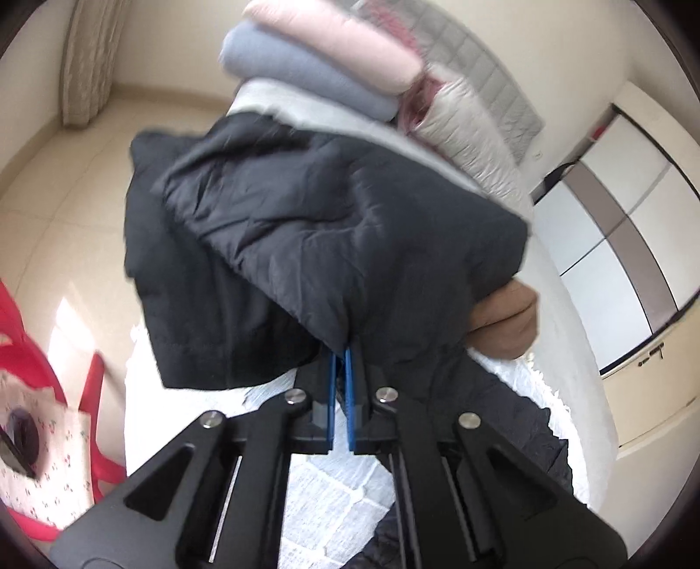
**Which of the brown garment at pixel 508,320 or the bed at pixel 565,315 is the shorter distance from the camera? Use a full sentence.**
In the comparison between the brown garment at pixel 508,320 and the bed at pixel 565,315, the closer to the camera is the brown garment.

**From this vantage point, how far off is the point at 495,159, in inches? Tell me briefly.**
From the lens, the point at 495,159 is about 36.3in away.

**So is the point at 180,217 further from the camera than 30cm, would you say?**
No

